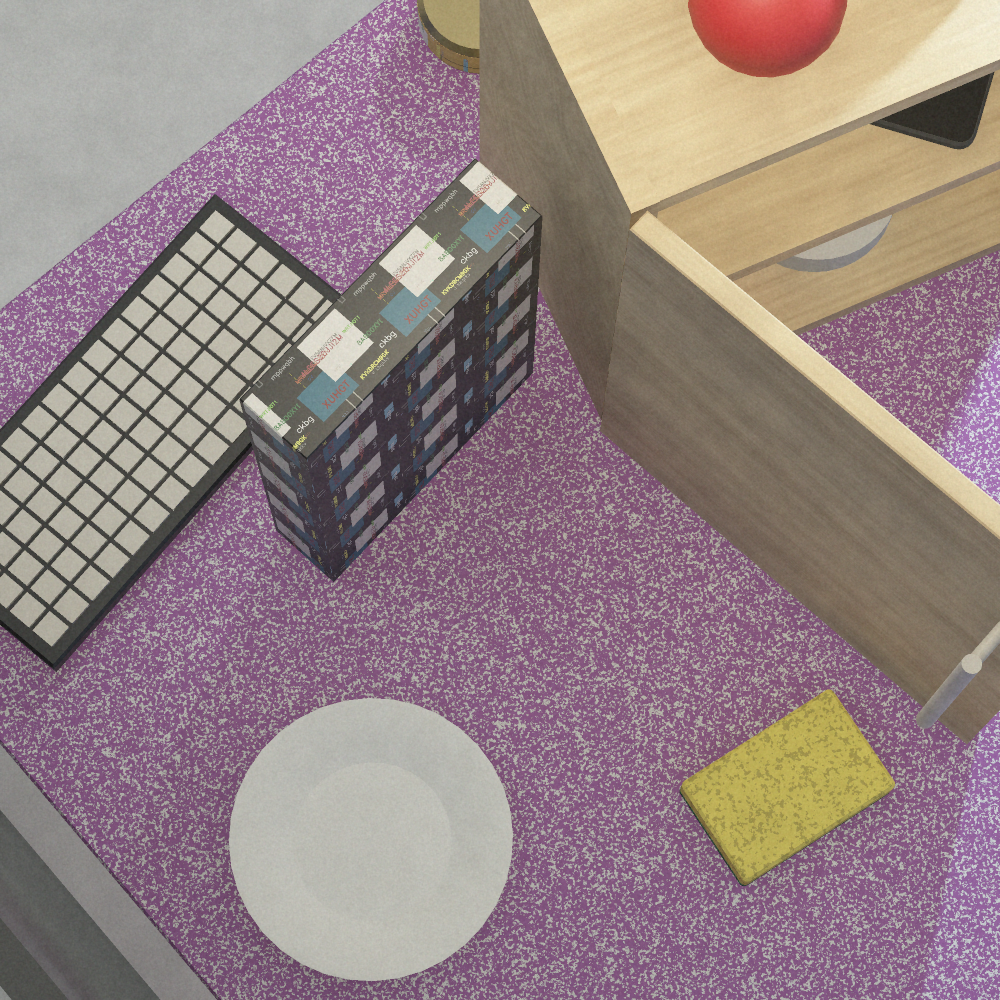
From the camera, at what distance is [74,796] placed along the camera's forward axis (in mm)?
1764

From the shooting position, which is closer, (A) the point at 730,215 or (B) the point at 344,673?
(A) the point at 730,215

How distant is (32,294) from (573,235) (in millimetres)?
398

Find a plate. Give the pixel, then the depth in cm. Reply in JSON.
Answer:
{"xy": [370, 839], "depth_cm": 175.5}

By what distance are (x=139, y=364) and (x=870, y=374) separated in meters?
0.47

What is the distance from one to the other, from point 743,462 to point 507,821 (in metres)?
0.28

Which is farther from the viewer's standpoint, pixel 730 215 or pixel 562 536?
pixel 562 536

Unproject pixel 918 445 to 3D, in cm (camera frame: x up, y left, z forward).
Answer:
(2.7, -21.0, 143.4)

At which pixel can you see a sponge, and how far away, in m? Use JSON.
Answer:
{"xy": [786, 787], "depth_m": 1.743}

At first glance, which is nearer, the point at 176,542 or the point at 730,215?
the point at 730,215

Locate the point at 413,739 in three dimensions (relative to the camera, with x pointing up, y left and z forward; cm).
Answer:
(-14.8, 5.3, 176.3)

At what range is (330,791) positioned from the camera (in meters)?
1.76

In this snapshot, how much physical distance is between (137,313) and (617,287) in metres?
0.38

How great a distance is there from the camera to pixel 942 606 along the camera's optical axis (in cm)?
158.2

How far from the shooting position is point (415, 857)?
5.749ft

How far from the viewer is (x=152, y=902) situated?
174.8 centimetres

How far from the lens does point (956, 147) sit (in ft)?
5.46

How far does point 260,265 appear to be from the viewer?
183.6 centimetres

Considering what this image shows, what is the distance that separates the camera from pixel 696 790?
5.716 feet
